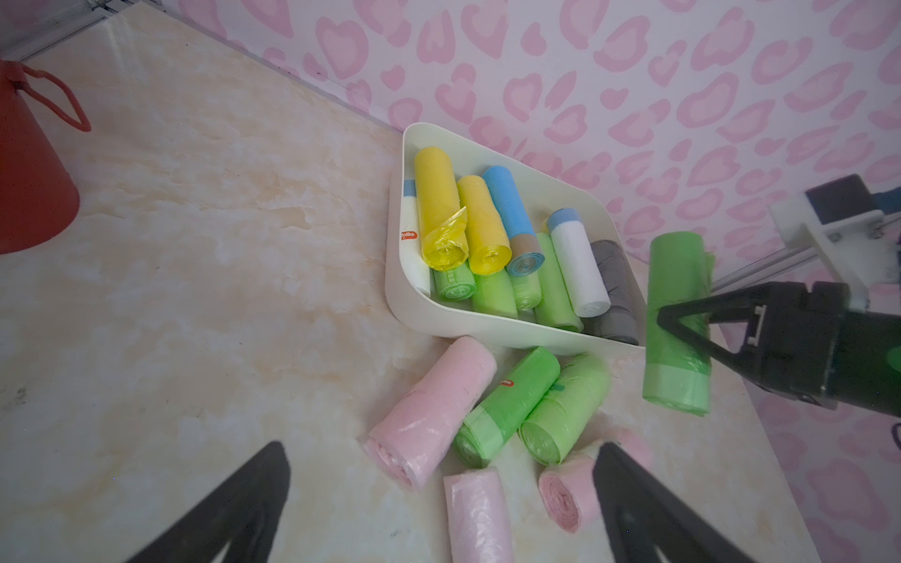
The pale pink roll at (411, 438) sideways from the fingers: how far?
A) right: 2.3 cm
B) left: 2.3 cm
Answer:
B)
The blue roll at (527, 261) sideways from the fingers: how far?
A) left: 10.1 cm
B) right: 10.1 cm
Answer:
B)
The yellow roll at (442, 217) sideways from the fingers: how far?
Answer:
right: 0.2 cm
What distance along the pointing axis separates the jaws from the yellow roll at (442, 217)?
A) 15.8 cm
B) 25.8 cm
C) 9.7 cm
Answer:
B)
